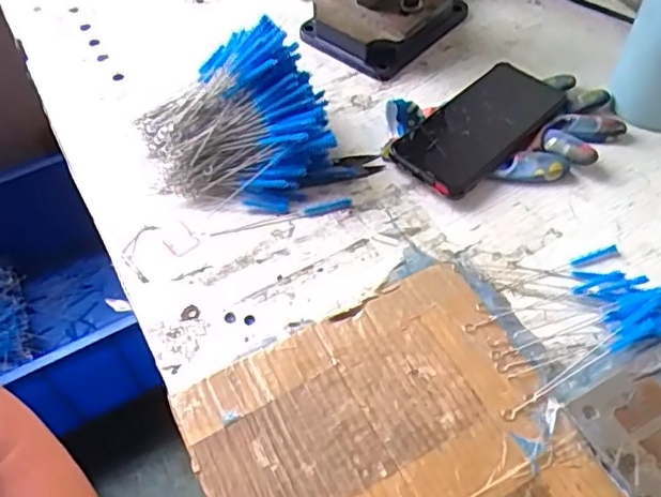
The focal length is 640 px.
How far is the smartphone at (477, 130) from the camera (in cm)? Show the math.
Opposite edges: (416, 178), (541, 80)
Real span across the line of sight ≈ 13.7 cm
Span in the image = sqrt((541 - 416)^2 + (178 - 80)^2) = 159 px
Depth = focal length * real span / span in the image = 640 * 13.7 / 159 = 55.1 cm
